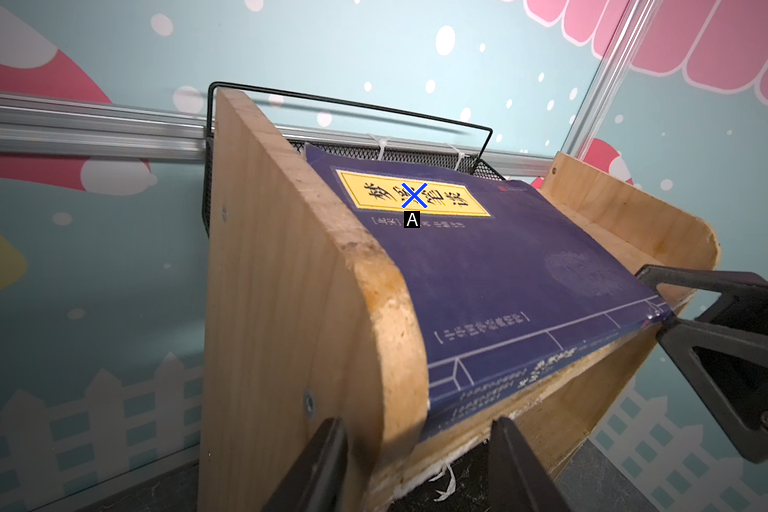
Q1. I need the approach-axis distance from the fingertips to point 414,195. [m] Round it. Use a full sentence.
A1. The remaining forward travel before the fingers are even with point 414,195 is 0.13 meters.

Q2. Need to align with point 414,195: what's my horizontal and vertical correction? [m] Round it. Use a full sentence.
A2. Along its own axes, the gripper should go toward point 414,195 by 0.00 meters right and 0.02 meters up.

